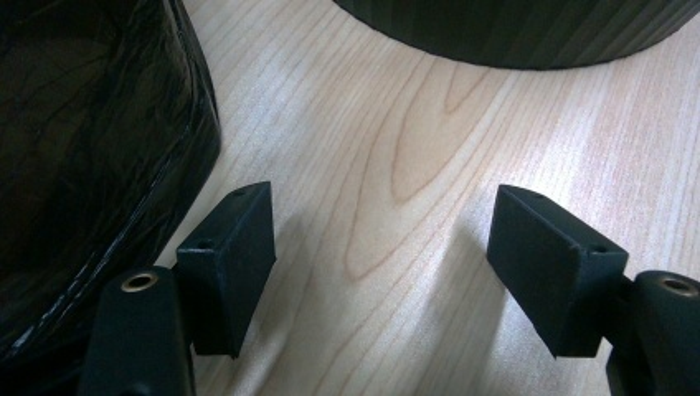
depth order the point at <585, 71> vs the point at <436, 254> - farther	point at <585, 71>
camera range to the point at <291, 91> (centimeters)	12.9
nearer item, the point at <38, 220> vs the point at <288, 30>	point at <38, 220>
